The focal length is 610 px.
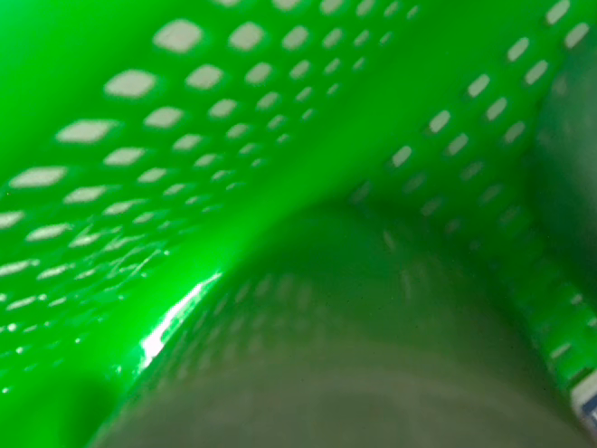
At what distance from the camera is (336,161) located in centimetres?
13.9

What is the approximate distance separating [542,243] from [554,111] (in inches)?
1.23

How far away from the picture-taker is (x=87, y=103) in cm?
6.4

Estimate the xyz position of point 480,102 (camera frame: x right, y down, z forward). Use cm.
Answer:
(4.2, -2.6, 13.3)

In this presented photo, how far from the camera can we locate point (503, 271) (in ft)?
0.467

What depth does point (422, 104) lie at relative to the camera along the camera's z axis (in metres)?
0.134

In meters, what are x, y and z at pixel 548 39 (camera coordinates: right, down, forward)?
(0.056, -0.038, 0.128)

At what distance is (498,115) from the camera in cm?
13.3

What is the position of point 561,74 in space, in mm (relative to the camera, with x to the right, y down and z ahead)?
(56, -30, 122)

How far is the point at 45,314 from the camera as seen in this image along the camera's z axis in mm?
117

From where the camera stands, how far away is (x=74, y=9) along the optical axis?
52 mm

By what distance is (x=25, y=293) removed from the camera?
0.331ft

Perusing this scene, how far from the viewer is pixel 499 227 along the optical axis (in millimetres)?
140
